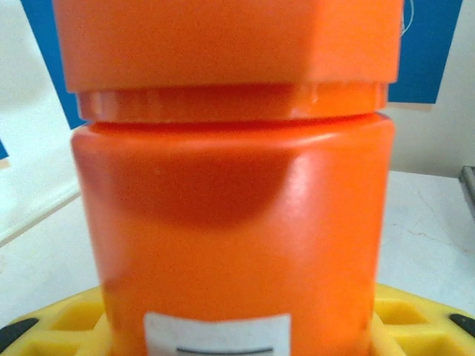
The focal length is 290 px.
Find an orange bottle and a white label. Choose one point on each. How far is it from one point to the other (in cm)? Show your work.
Orange bottle: pixel (233, 152), depth ≈ 4.4 cm
White label: pixel (171, 337), depth ≈ 5.2 cm
Offset in the image plane ≈ 3.4 cm
Depth offset = 5.2 - 4.4 = 0.8 cm
Total distance = √(offset in the image plane² + depth offset²) = √(3.4² + 0.8²) = 3.5 cm
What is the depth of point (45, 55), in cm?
52.6
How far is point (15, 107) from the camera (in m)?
0.49
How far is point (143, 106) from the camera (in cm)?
4.7
